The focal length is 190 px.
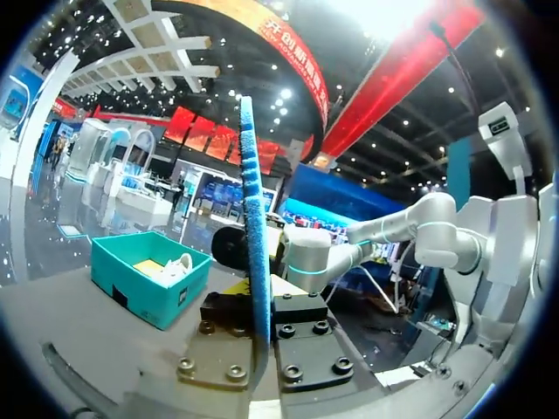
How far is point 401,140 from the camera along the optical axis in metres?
4.56

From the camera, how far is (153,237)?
683 millimetres

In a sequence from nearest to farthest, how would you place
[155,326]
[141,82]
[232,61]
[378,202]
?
[155,326]
[378,202]
[232,61]
[141,82]

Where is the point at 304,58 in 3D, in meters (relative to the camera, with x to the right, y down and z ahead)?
(0.710, -3.290, 3.046)

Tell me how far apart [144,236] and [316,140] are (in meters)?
6.06

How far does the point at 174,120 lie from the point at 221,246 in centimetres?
782.6

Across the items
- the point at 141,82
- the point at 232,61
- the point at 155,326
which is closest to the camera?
the point at 155,326

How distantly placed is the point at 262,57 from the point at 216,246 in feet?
17.66

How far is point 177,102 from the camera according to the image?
6033mm

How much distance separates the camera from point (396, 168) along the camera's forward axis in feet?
18.81

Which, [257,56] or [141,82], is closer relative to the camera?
[257,56]

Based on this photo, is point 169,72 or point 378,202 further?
point 169,72

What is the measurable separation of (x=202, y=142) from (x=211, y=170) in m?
1.21

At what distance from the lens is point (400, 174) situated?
5.98 m

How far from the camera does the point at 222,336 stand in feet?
0.21

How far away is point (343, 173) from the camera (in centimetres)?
676.9

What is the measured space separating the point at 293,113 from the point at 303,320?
6.33m

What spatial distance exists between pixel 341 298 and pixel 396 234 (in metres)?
3.25

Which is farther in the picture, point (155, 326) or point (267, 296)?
point (155, 326)

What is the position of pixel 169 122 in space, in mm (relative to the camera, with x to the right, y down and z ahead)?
(-4144, -3436, 6024)

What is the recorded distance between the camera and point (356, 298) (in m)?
3.22

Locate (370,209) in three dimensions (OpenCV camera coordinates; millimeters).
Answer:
(1403, 15, 2370)

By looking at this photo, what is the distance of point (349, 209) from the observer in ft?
7.63
